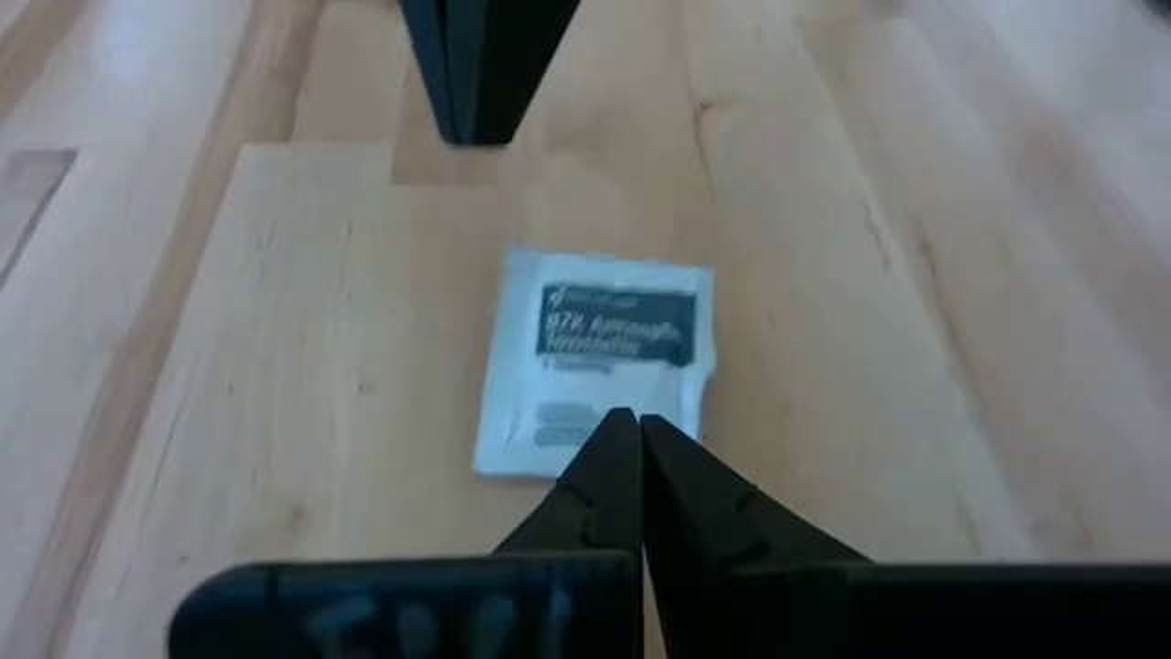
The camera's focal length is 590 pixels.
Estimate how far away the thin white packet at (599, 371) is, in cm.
13.0
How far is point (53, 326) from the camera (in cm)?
13.4
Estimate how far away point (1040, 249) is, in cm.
15.5
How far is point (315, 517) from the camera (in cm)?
11.3
